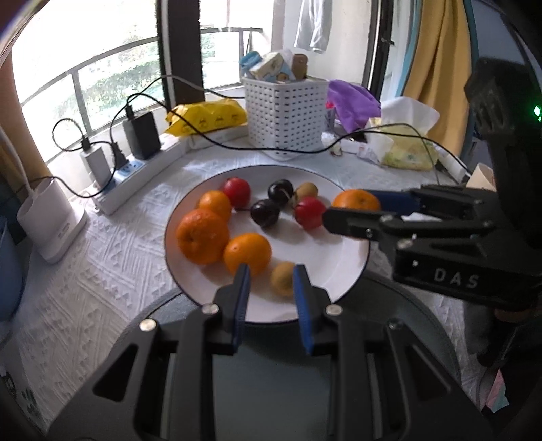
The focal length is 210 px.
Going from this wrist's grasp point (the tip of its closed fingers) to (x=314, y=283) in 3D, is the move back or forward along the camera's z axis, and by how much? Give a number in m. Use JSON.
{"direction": "forward", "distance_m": 0.027}

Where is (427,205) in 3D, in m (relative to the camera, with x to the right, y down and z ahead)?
(0.120, -0.010, 0.124)

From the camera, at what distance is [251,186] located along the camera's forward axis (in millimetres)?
234

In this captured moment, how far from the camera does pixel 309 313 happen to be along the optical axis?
78 millimetres

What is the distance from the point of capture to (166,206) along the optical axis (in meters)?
0.234

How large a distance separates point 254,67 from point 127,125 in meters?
0.195

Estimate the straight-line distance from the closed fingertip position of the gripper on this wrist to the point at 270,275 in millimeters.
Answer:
34

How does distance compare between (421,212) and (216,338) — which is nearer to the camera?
(216,338)

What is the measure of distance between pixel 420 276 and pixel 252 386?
0.411 ft

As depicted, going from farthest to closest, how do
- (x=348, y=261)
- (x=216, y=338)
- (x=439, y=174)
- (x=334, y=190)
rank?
(x=439, y=174)
(x=334, y=190)
(x=348, y=261)
(x=216, y=338)

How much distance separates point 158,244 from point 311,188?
0.169 metres

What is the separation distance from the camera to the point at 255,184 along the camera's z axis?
9.27 inches

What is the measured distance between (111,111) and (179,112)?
1.645m

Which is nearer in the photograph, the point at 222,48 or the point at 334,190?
the point at 334,190

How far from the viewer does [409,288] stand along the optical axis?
157 millimetres

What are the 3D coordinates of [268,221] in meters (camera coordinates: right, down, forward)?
(-0.001, 0.002, 0.188)

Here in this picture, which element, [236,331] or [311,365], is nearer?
[236,331]

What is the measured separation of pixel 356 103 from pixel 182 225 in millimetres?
398

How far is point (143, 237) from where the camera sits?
200 millimetres

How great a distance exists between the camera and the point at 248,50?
5.344 feet

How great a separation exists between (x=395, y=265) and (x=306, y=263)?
10.1cm

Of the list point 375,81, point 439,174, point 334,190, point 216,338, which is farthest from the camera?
point 375,81

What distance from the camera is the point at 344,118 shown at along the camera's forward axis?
1.083 feet

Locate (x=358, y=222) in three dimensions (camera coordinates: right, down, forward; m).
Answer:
(0.054, 0.002, 0.116)

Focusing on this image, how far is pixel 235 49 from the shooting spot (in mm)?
1520

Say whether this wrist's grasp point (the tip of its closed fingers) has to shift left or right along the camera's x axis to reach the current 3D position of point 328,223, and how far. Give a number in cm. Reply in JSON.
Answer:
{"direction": "right", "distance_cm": 4.0}

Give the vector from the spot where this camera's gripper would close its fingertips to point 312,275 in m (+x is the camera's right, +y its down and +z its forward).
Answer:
(0.036, 0.012, 0.033)
